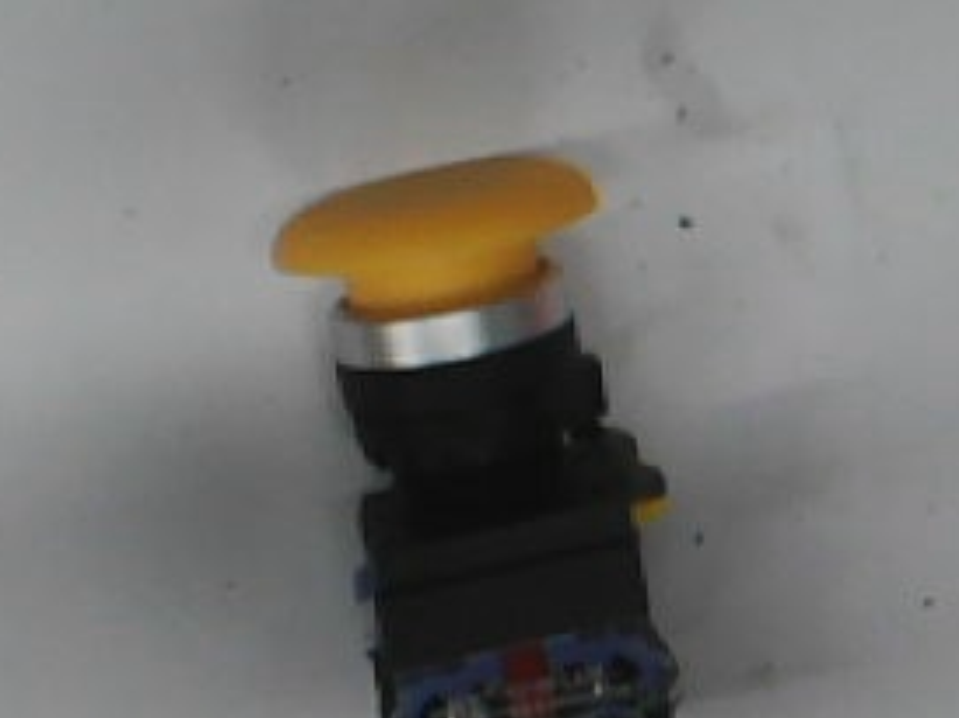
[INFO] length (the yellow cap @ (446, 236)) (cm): 3.6
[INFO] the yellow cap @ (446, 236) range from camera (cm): 18.7
